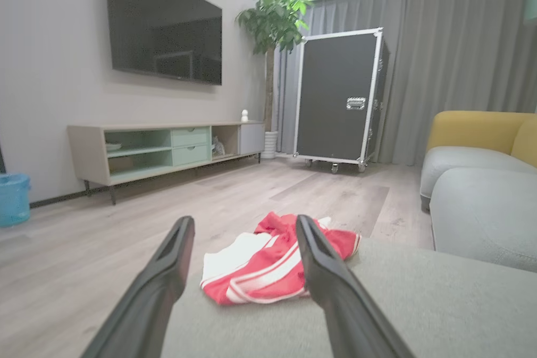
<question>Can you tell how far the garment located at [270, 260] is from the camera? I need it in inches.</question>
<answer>14.7 in.</answer>
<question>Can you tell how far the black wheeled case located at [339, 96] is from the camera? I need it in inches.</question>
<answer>96.4 in.</answer>
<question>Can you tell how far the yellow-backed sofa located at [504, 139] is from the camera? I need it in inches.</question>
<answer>81.5 in.</answer>
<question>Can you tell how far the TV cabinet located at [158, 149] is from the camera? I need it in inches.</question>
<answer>75.4 in.</answer>
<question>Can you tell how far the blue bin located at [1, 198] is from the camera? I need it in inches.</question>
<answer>51.5 in.</answer>
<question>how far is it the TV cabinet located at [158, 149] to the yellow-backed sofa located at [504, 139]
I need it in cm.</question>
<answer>280.7 cm.</answer>
